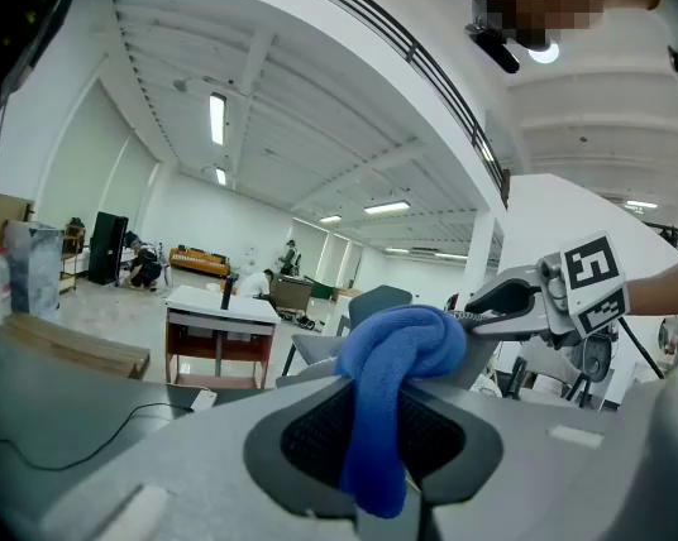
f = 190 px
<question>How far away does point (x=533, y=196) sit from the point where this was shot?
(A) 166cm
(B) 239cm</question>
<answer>B</answer>
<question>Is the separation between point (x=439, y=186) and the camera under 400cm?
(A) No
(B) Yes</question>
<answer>B</answer>
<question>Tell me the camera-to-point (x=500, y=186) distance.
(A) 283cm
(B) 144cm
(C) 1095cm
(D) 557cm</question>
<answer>A</answer>
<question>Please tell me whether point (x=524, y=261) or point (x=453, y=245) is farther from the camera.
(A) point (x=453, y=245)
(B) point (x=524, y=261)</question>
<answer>A</answer>
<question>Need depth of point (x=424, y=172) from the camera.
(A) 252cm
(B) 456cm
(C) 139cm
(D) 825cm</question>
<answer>A</answer>
